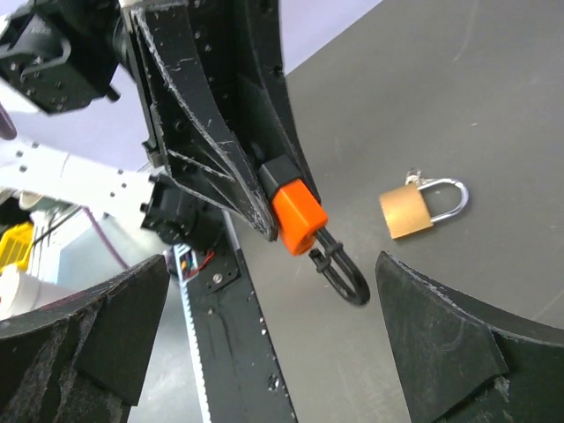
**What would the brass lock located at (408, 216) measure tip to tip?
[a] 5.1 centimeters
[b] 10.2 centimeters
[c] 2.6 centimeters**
b

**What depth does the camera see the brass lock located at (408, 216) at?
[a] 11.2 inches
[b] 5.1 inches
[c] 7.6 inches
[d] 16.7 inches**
d

